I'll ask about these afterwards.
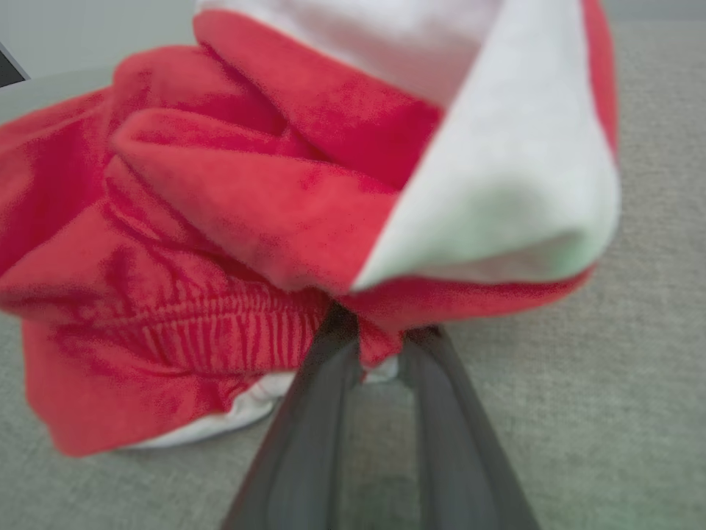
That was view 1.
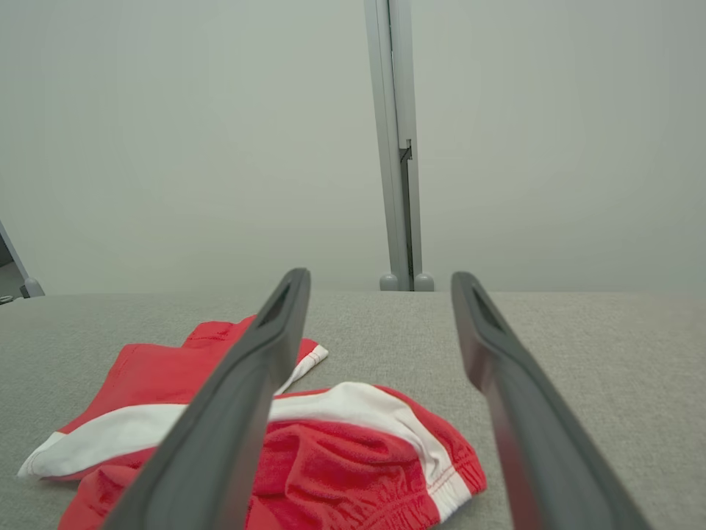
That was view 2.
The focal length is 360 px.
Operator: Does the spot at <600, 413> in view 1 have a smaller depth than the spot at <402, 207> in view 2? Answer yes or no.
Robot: Yes
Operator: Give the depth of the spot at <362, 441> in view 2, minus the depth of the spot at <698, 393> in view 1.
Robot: 11.2 cm
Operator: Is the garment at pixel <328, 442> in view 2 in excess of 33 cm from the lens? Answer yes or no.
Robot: No
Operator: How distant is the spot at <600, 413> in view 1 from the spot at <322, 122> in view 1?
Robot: Approx. 9.0 cm
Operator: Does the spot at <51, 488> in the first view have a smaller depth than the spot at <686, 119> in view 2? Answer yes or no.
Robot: Yes
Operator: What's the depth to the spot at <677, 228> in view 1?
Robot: Approx. 9.4 cm
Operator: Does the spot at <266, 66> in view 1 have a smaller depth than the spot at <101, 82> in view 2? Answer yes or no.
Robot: Yes
